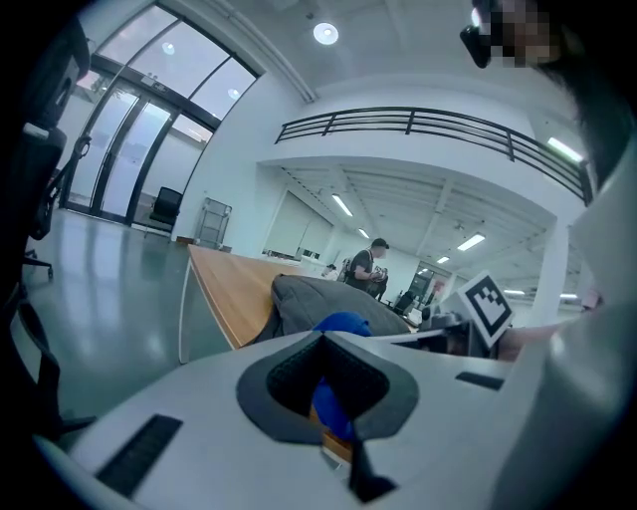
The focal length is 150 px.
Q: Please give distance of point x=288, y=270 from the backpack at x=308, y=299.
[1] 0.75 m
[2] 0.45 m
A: 1
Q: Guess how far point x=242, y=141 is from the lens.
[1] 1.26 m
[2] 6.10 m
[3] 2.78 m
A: 3
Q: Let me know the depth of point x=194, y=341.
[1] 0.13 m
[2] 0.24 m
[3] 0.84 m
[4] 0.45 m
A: 3
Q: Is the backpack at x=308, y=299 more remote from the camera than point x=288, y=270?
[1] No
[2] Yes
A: 1
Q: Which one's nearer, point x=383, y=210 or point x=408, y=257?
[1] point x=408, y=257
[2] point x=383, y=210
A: 2
